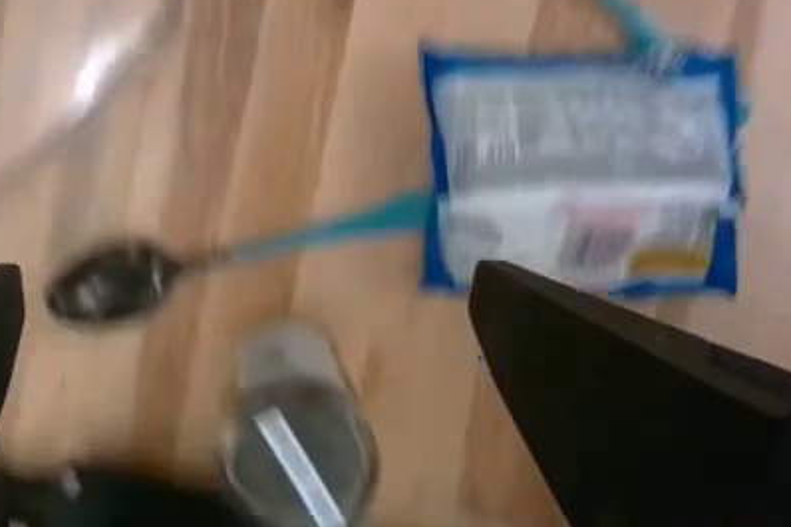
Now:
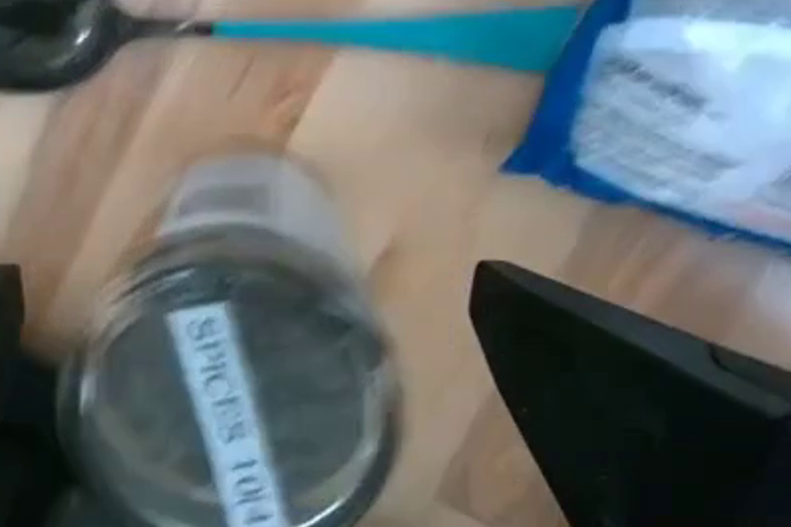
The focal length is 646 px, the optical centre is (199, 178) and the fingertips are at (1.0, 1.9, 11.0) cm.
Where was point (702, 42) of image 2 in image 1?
[486, 202]
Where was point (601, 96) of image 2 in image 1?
[450, 238]
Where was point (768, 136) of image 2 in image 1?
[540, 238]
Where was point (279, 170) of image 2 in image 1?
[290, 327]
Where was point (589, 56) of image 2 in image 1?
[438, 218]
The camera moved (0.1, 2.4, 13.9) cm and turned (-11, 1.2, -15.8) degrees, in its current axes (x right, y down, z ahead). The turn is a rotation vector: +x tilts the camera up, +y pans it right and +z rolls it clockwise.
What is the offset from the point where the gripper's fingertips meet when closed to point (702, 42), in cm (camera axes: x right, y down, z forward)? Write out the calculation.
Match in image 1: (486, 202)
Lens distortion: small
With the camera's turn undone = (486, 202) rotated by (11, -1.2, 15.8) degrees = (470, 154)
Parallax in x = 470 - 702 = -232 px
Pixels from centre = 470 - 199 = 271 px
Depth = (focal length * move right - pixels from centre * move ahead) / parallax = (646 * 0.1 - 271 * 13.9) / (-232) = (64.6 - 3766.9) / (-232) = -3702.3 / (-232) = 16.0 cm
Right of the camera: about 12.7 cm
Down from the camera: about -3.4 cm
From the fingertips = (right, down, depth) - fingertips = (12.7, -3.4, 16.0) - (1.0, 1.9, 11.0) = (11.7, -5.3, 5.0) cm
Would the fingertips close on that exact spot? no
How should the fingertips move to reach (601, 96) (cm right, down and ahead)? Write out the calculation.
Match in image 1: (450, 238)
Lens distortion: small
With the camera's turn undone = (450, 238) rotated by (11, -1.2, 15.8) degrees = (424, 179)
Parallax in x = 424 - 601 = -177 px
Pixels from centre = 424 - 199 = 225 px
Depth = (focal length * move right - pixels from centre * move ahead) / parallax = (646 * 0.1 - 225 * 13.9) / (-177) = (64.6 - 3127.5) / (-177) = -3062.9 / (-177) = 17.3 cm
Right of the camera = (x - centre x) * depth / focal length = (601 - 199) * 17.3 / 646 = 10.8 cm
Down from the camera = (y - centre y) * depth / focal length = (96 - 178) * 17.3 / 646 = -2.2 cm
From the fingertips = (right, down, depth) - fingertips = (10.8, -2.2, 17.3) - (1.0, 1.9, 11.0) = (9.8, -4.1, 6.3) cm
Would the fingertips close on that exact spot? no
